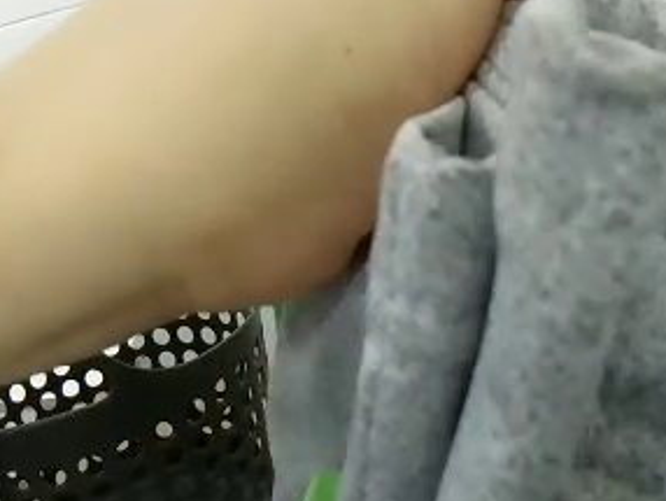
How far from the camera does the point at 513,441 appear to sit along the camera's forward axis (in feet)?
0.244

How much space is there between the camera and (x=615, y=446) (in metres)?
0.080

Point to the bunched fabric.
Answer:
(594, 360)

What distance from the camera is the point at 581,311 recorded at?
0.070m

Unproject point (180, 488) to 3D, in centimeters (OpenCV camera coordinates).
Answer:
(-9.2, 14.2, 48.7)

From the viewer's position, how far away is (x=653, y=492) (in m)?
0.081

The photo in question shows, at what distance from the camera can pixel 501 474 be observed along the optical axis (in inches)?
2.96

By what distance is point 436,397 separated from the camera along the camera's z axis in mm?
81

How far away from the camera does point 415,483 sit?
85 mm

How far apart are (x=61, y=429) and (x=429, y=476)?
39.1 centimetres

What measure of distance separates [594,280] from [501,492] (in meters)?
0.022

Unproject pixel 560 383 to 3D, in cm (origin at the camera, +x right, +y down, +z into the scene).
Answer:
(2.0, 1.2, 7.2)

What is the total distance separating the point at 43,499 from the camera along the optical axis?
451mm
